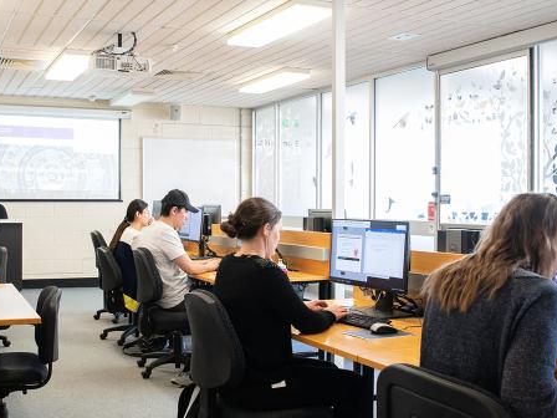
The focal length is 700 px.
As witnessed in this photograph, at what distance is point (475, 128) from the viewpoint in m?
6.57

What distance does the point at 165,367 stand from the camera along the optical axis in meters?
4.96

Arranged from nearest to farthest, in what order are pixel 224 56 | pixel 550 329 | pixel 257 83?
1. pixel 550 329
2. pixel 224 56
3. pixel 257 83

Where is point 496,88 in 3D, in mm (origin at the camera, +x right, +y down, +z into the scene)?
(1899, -1050, 6329)

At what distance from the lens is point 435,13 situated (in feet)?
17.3

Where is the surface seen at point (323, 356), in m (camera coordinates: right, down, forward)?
(0.27, 0.89, 4.30)

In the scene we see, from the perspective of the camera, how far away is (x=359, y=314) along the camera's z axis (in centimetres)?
317

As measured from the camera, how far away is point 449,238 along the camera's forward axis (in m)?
3.60

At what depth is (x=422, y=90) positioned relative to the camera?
7291 mm

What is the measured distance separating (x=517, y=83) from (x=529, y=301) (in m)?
4.81

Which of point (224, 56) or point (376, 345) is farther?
point (224, 56)

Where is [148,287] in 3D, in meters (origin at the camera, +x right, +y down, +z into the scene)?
(-0.82, 0.50, 4.41)

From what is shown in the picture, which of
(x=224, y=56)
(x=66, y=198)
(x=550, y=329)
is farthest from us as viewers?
(x=66, y=198)

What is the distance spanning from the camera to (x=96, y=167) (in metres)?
9.68

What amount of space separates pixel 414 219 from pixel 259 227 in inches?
185

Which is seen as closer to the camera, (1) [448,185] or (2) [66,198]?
(1) [448,185]

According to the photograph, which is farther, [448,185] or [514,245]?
[448,185]

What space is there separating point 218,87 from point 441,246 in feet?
17.3

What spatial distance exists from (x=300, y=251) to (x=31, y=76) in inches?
170

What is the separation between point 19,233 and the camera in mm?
7280

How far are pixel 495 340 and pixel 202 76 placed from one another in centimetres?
638

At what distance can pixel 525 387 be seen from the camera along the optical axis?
1.66m

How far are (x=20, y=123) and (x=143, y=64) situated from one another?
4162 mm
